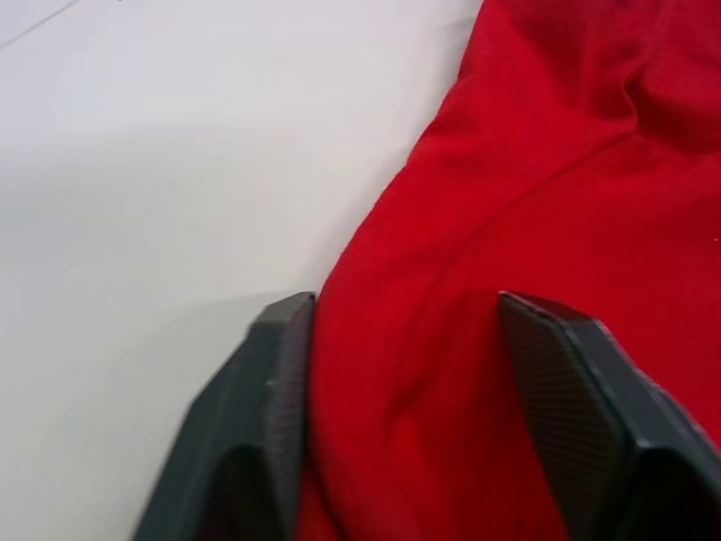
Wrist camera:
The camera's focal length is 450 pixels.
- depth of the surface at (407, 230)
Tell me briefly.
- 9.9 centimetres.
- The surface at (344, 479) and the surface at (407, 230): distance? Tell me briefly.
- About 5.3 centimetres.
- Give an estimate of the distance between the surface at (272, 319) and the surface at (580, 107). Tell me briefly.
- It's about 11.2 centimetres.
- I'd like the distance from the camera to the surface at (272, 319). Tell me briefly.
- Estimated at 7.0 centimetres.
